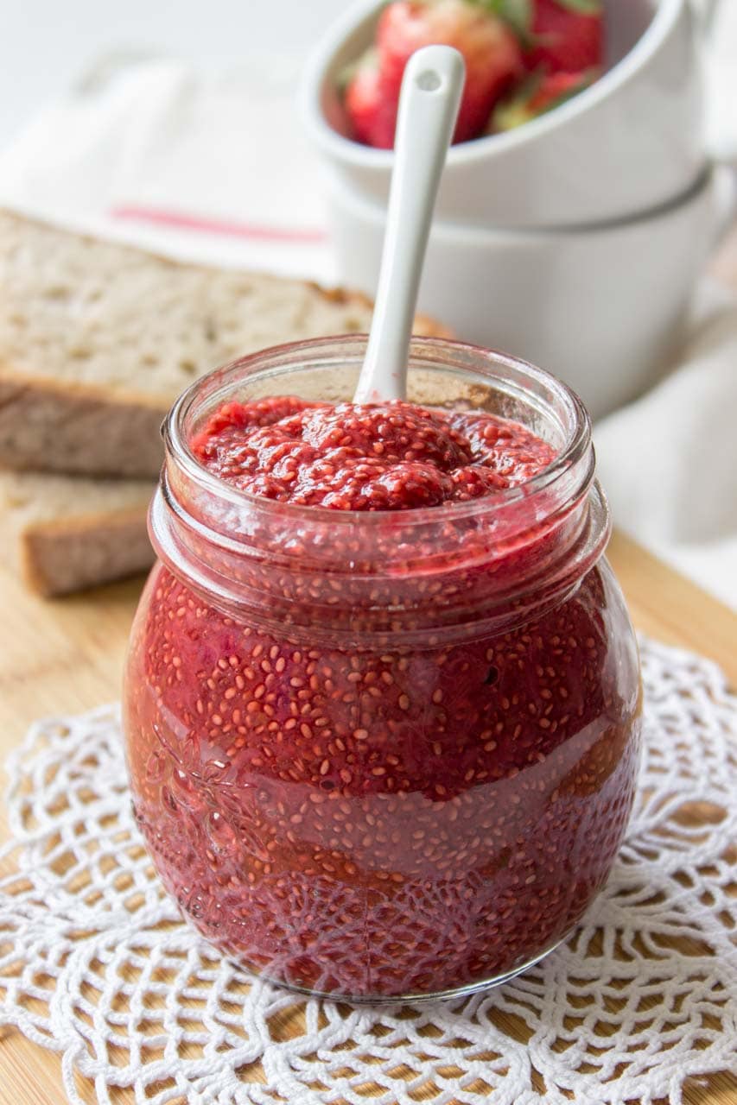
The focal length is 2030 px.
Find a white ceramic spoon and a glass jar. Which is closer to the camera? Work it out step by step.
White ceramic spoon: at (410, 212), depth ≈ 36.8 cm
Glass jar: at (385, 702), depth ≈ 31.8 cm
Comparison: 31.8 < 36.8
Answer: glass jar
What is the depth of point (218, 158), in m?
0.664
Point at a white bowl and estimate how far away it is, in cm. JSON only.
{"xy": [558, 285], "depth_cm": 51.1}
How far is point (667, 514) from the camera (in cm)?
48.2
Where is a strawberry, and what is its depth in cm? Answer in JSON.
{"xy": [538, 97], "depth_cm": 52.2}
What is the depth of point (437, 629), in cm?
31.7
